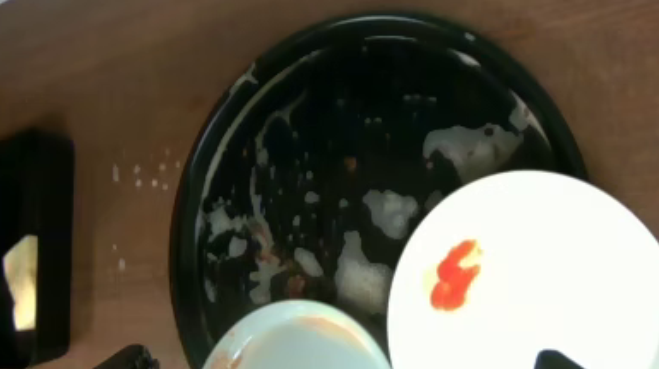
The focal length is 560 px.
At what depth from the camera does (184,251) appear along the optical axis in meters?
0.522

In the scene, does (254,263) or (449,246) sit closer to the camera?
(449,246)

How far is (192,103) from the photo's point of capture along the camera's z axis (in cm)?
56.1

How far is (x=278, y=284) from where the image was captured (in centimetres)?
46.9

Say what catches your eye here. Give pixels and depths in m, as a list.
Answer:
- round tray (194, 236): 0.525 m

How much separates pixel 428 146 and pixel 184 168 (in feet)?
0.864

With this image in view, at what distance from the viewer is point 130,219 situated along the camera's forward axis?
1.930ft

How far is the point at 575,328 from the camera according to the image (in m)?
0.330

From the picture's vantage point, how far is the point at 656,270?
293mm

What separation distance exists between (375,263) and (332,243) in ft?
0.139

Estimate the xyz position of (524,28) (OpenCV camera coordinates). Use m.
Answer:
(0.137, -0.110, 0.384)

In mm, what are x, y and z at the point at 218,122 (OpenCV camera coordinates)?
(-102, -58, 511)

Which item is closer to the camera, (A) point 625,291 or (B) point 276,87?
(A) point 625,291

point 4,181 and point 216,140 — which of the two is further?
point 4,181

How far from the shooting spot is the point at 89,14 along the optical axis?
688 millimetres

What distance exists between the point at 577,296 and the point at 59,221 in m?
0.548

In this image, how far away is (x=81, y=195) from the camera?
644 millimetres

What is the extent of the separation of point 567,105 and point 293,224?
0.232 m
